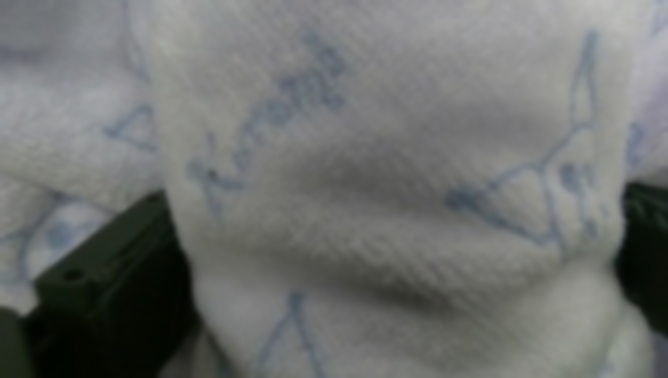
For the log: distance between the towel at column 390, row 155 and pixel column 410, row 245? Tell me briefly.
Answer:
0.013 m or so.
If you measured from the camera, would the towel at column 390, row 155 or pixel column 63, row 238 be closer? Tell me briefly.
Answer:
The towel at column 390, row 155 is closer to the camera.
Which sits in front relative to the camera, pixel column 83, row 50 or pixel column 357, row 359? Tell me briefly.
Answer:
It looks like pixel column 357, row 359 is nearer.
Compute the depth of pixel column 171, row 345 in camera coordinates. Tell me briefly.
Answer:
Maybe 0.080 m.
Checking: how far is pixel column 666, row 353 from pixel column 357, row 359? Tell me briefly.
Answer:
Close to 0.067 m.
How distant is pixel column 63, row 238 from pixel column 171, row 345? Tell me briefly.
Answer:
It's about 0.034 m.
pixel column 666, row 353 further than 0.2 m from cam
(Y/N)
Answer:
N
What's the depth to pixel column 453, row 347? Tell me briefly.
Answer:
Looks like 0.062 m.
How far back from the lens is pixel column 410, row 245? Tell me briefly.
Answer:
About 0.059 m.
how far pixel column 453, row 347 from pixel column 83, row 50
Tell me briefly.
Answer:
Approximately 0.091 m.
